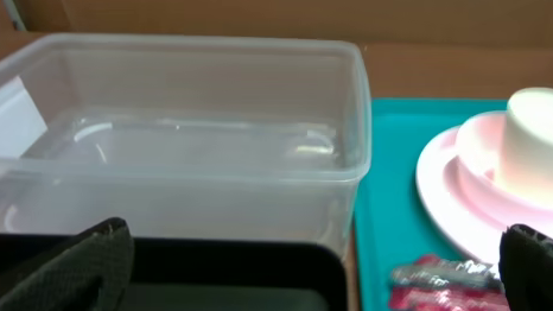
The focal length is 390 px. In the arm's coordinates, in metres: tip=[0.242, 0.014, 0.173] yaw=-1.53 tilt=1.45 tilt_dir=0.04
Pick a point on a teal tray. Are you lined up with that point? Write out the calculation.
Teal tray: at (400, 236)
Where the gripper would land if lowered straight down: below the picture
Gap right in the picture ≈ 0.073 m
Gap up in the picture ≈ 0.141 m
Picture right, in the arm's axes = (cos(yaw), sin(yaw)) = (cos(-1.53), sin(-1.53)) = (0.041, -0.999)
Picture up, in the arm's axes = (-sin(yaw), cos(yaw)) = (0.999, 0.041)
Move = gap right × picture right + gap up × picture up = 0.073 × (0.041, -0.999) + 0.141 × (0.999, 0.041) = (0.144, -0.067) m
Target = tip + move = (0.242, 0.014) + (0.144, -0.067) = (0.386, -0.053) m
Length of the move = √(0.144² + (-0.067)²) = 0.159 m
Lined up (within 0.02 m)? 0.159 ≥ 0.02, so no
